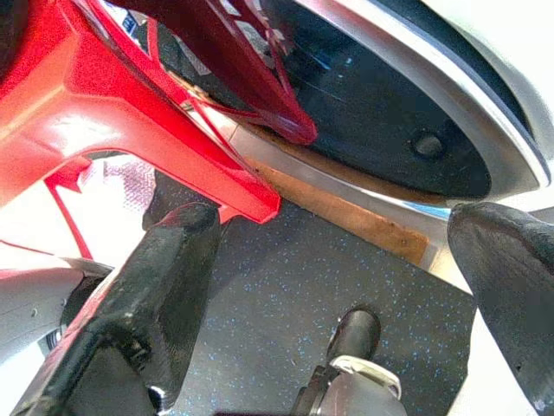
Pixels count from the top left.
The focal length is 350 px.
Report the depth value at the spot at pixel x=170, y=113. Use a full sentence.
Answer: The camera is separated from the spot at pixel x=170, y=113 by 34.6cm.
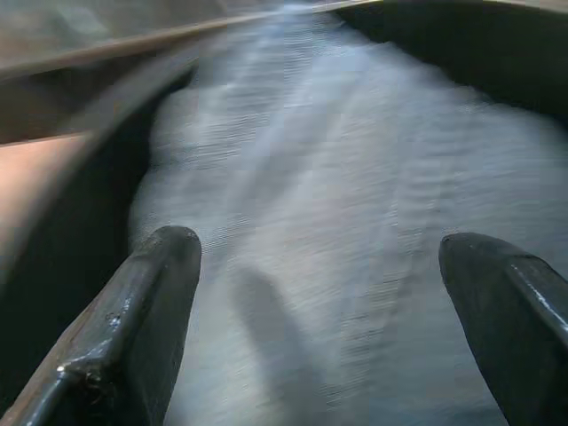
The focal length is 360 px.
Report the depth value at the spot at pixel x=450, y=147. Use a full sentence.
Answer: The camera is separated from the spot at pixel x=450, y=147 by 16.4cm.
